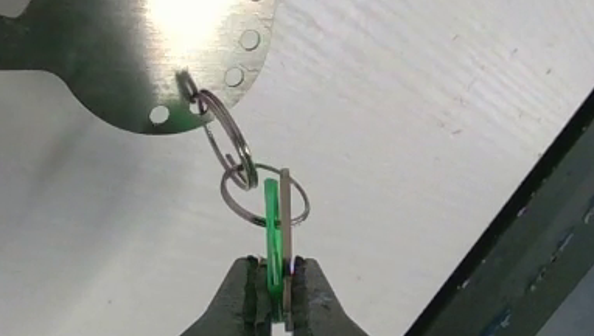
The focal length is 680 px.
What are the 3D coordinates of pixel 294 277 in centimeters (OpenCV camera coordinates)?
(0.0, 2.1, 12.6)

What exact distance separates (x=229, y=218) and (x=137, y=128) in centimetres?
5.0

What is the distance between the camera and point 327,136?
21.2 centimetres

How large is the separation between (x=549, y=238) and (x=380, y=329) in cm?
12.1

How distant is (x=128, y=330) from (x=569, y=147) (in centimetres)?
22.6

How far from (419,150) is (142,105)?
115 millimetres

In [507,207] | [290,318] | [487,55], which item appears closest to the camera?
[290,318]

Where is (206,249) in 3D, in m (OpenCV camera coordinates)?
(-0.028, 0.025, 0.206)

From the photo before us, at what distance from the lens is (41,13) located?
0.456ft

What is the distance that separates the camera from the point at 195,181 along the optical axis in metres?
0.19

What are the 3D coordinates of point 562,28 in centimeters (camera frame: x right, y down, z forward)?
(10.1, -5.3, 25.8)

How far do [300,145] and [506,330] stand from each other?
246mm

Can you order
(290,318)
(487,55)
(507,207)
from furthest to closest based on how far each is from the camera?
(507,207) → (487,55) → (290,318)

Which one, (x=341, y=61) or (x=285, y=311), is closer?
(x=285, y=311)

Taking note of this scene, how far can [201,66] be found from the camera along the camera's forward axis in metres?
0.17

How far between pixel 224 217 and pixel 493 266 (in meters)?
0.19

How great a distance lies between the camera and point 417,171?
0.25 metres

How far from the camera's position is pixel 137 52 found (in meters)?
0.16

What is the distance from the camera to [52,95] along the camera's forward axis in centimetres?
15.1

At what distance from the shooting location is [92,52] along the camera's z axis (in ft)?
0.49

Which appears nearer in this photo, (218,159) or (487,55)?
(218,159)

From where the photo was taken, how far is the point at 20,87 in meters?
0.14
